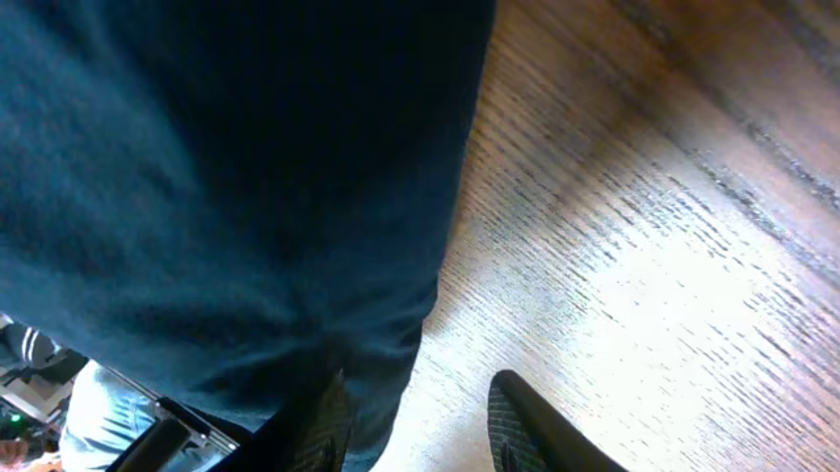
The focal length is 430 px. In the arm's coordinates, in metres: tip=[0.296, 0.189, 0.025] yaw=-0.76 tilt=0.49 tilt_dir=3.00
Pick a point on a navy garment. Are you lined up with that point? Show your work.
Navy garment: pixel (234, 131)
Going straight down, the gripper lands at: (467, 283)
Gap right in the picture: about -0.048 m
Gap up in the picture: about 0.046 m
Picture right, in the arm's axes = (cos(yaw), sin(yaw)) = (cos(-0.76), sin(-0.76)) = (0.725, -0.689)
Picture up, in the arm's axes = (-sin(yaw), cos(yaw)) = (0.689, 0.725)
Move = gap right * picture right + gap up * picture up = -0.048 * (0.725, -0.689) + 0.046 * (0.689, 0.725) = (-0.003, 0.066) m
New position = tip + move = (0.296, 0.189) + (-0.003, 0.066) = (0.293, 0.255) m
Distance to move = sqrt((-0.003)^2 + 0.066^2) = 0.066 m
Lined up (within 0.02 m)? 0.066 >= 0.02, so no
